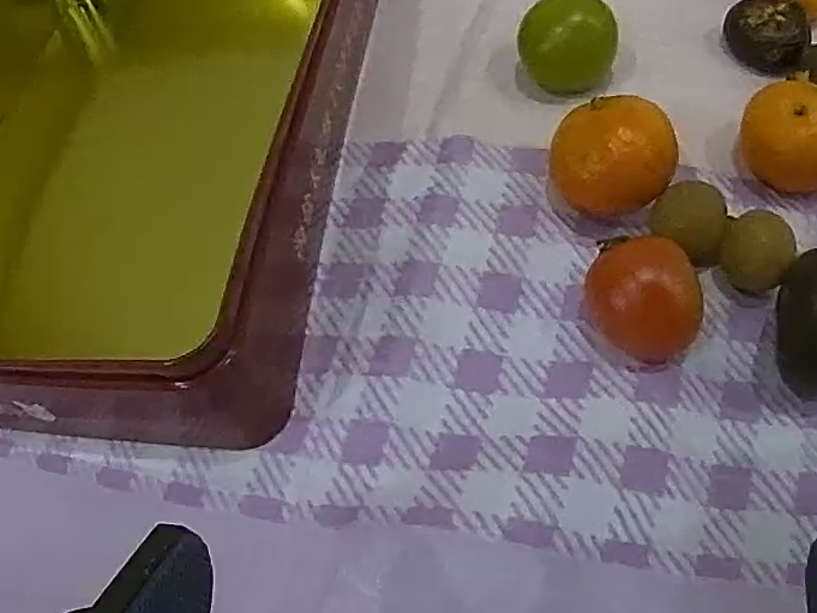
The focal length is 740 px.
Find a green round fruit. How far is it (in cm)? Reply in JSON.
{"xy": [571, 32], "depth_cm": 24.5}
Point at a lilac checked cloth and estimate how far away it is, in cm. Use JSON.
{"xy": [457, 395], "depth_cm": 20.8}
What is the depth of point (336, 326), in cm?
22.2
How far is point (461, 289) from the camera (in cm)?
22.4
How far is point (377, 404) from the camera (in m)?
0.207
